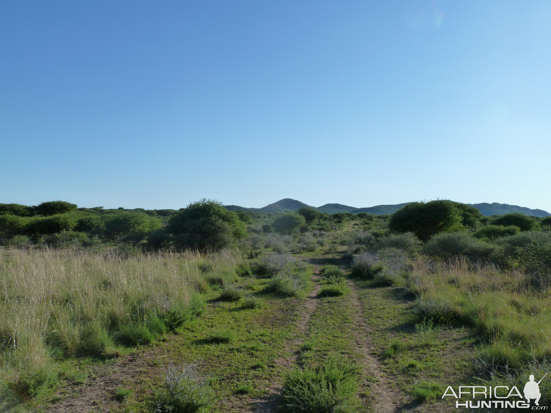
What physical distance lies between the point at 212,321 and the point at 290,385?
3.70m

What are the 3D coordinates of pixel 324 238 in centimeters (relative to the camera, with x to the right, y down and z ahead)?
(495, 321, 3111)

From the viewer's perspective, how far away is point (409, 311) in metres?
7.85

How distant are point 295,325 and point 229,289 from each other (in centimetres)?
289

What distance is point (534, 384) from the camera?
361cm

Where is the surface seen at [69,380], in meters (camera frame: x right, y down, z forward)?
(-2.89, 2.44, 4.35)

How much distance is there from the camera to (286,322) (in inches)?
291

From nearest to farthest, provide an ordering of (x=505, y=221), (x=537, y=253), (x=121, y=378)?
(x=121, y=378)
(x=537, y=253)
(x=505, y=221)

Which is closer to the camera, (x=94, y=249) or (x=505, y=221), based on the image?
(x=94, y=249)

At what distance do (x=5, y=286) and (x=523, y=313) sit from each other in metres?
10.7

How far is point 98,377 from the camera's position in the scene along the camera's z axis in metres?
4.49

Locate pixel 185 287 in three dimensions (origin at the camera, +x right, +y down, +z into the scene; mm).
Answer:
(-2337, 2104, 8094)

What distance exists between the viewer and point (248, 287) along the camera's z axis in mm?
11188

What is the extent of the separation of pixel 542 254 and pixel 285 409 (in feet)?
34.5

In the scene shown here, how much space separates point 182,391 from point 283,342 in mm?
2828

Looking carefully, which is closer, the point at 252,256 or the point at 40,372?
the point at 40,372

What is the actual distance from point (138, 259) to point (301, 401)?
29.9 ft

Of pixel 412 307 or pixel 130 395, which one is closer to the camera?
pixel 130 395

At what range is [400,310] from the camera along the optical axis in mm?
8141

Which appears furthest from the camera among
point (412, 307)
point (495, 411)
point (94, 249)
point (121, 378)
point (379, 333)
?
point (94, 249)

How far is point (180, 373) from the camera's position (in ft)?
13.9

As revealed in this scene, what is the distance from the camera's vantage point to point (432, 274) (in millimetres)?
11203

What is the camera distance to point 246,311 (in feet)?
27.3
